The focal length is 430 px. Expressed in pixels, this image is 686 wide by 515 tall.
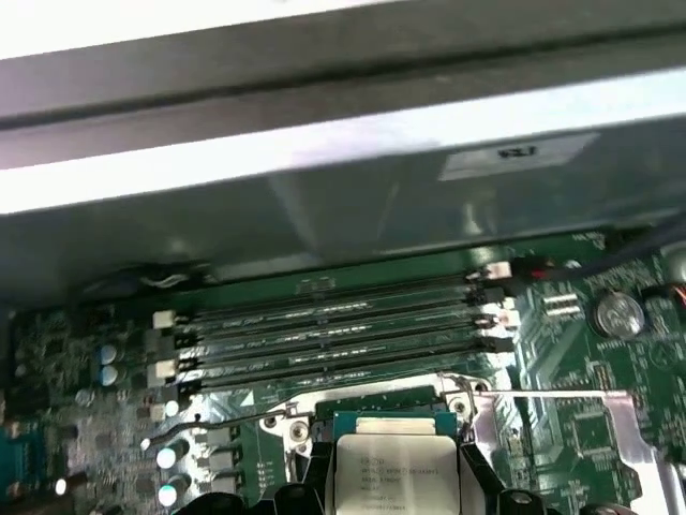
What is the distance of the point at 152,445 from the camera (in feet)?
0.610

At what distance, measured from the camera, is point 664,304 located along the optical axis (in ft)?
0.635

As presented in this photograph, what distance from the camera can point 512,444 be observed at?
184 millimetres

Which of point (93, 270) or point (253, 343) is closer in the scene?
point (93, 270)

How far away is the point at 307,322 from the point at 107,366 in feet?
0.292

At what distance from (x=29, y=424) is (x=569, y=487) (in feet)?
0.785

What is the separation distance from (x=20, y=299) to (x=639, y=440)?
0.771 ft

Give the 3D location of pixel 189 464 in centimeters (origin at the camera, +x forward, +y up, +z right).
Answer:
(18.4, -8.8, -6.7)

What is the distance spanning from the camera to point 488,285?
0.182 metres

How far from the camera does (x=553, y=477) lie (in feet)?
0.598

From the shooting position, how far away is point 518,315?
0.175 m

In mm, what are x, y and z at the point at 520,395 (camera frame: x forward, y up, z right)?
(188, -59, 79)

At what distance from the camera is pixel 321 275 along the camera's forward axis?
196mm

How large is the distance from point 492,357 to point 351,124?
0.166 m

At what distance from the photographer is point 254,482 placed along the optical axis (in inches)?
7.21

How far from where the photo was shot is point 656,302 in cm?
19.4

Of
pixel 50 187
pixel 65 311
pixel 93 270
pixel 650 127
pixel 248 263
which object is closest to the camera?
pixel 50 187

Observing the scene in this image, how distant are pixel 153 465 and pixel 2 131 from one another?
0.176 meters

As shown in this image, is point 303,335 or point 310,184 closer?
point 310,184

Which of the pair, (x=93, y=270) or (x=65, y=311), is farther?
(x=65, y=311)

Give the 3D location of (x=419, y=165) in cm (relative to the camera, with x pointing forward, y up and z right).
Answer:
(8.8, 2.0, 1.6)

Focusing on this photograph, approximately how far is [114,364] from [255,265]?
8.1 cm

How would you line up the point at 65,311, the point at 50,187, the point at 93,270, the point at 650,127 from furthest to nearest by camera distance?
the point at 65,311
the point at 93,270
the point at 650,127
the point at 50,187
